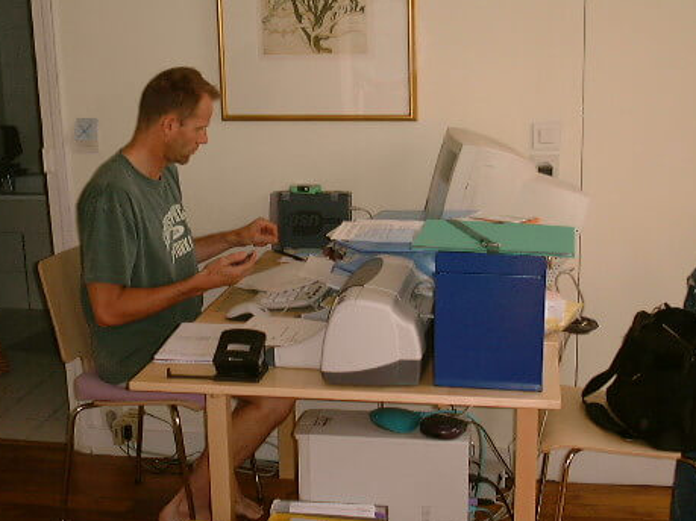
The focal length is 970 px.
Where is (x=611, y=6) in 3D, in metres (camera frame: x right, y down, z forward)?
(0.82, -0.79, 3.05)

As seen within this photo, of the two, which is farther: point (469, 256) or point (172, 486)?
point (172, 486)

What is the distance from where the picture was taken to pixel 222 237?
3099 millimetres

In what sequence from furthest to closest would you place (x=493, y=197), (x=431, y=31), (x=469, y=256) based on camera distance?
(x=431, y=31), (x=493, y=197), (x=469, y=256)

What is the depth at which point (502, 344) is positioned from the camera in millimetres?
2115

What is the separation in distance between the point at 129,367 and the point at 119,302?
28 centimetres

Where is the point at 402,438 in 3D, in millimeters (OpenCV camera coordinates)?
(130, 425, 2326)

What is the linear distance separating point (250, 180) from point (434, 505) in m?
1.43

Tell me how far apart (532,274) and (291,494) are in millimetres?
1529

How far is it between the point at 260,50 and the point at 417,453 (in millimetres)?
1547

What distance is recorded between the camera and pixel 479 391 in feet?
7.03

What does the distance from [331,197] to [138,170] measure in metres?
0.68

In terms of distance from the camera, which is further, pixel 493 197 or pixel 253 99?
pixel 253 99

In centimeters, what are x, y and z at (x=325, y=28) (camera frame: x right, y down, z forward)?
(-8, -77, 319)

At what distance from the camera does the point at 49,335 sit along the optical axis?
4914 mm

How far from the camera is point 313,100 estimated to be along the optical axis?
324 cm

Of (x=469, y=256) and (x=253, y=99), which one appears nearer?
(x=469, y=256)

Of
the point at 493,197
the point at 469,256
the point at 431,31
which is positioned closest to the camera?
the point at 469,256

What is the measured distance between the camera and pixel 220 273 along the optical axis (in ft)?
8.27

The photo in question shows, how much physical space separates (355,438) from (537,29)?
4.94 feet

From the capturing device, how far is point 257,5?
319 cm

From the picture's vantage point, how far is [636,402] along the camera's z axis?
2442mm

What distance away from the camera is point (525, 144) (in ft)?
10.4
